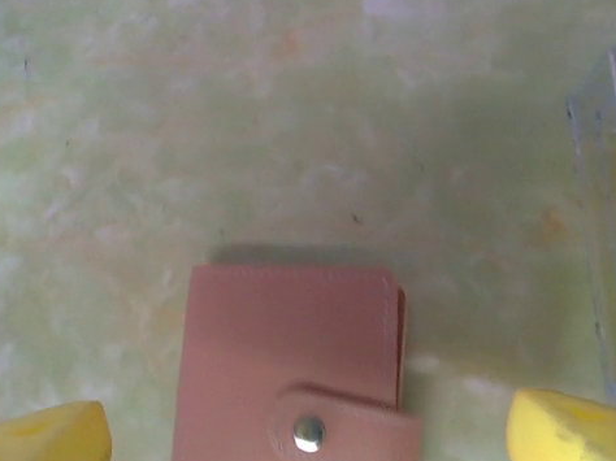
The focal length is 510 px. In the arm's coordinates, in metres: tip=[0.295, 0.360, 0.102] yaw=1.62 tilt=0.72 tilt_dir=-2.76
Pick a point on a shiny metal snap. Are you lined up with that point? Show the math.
Shiny metal snap: pixel (308, 433)
Spot straight below the gripper: (369, 388)
Gap right in the image: about -0.020 m
Gap up in the image: about -0.013 m
Image right, in the arm's axes = (cos(yaw), sin(yaw)) = (cos(1.62), sin(1.62)) = (-0.049, 0.999)
Image up, in the arm's axes = (-sin(yaw), cos(yaw)) = (-0.999, -0.049)
Move = gap right * image right + gap up * image up = -0.020 * (-0.049, 0.999) + (-0.013) * (-0.999, -0.049) = (0.014, -0.019) m
Goal = tip + move = (0.295, 0.360) + (0.014, -0.019) = (0.309, 0.341) m
Length of the move = sqrt(0.014^2 + (-0.019)^2) = 0.024 m
Lined up (within 0.02 m)? 0.024 >= 0.02, so no
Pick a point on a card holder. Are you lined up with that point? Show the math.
Card holder: pixel (287, 409)
Spot straight below the gripper: (369, 388)
Gap right in the image: about -0.026 m
Gap up in the image: about -0.006 m
Image right, in the arm's axes = (cos(yaw), sin(yaw)) = (cos(1.62), sin(1.62)) = (-0.049, 0.999)
Image up, in the arm's axes = (-sin(yaw), cos(yaw)) = (-0.999, -0.049)
Move = gap right * image right + gap up * image up = -0.026 * (-0.049, 0.999) + (-0.006) * (-0.999, -0.049) = (0.007, -0.026) m
Goal = tip + move = (0.295, 0.360) + (0.007, -0.026) = (0.302, 0.334) m
Length of the move = sqrt(0.007^2 + (-0.026)^2) = 0.027 m
Lined up (within 0.02 m)? 0.027 >= 0.02, so no
